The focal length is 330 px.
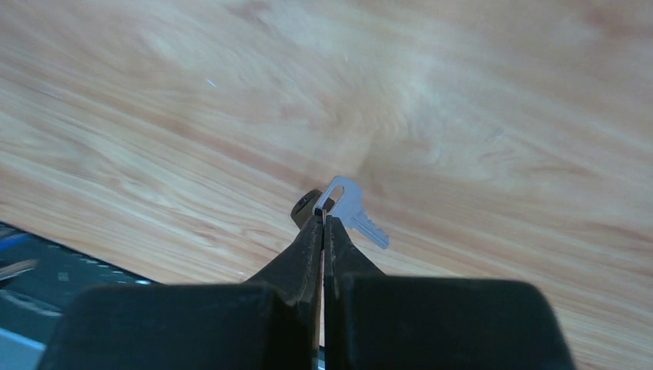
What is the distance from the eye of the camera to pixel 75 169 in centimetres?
22.1

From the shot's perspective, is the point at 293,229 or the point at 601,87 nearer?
the point at 601,87

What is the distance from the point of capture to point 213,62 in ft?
0.583

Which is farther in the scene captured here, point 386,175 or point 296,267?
point 386,175

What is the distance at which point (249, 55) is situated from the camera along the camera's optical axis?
0.174 metres

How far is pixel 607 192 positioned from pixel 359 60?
0.147m

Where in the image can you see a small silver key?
[356,218]

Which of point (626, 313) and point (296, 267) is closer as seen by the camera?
point (296, 267)

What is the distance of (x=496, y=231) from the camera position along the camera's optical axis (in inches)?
7.50

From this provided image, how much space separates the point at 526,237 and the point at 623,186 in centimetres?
5.2

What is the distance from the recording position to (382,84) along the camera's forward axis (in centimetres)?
16.9

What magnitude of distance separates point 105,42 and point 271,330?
0.209 meters

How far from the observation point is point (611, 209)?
17.5 cm

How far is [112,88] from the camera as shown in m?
0.193

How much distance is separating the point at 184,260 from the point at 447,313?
0.238 meters

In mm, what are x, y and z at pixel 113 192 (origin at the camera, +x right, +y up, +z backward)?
(-143, -6, -223)

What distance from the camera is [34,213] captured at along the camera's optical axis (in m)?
0.243

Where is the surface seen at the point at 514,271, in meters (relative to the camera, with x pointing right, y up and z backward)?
(0.116, -0.054, -0.199)
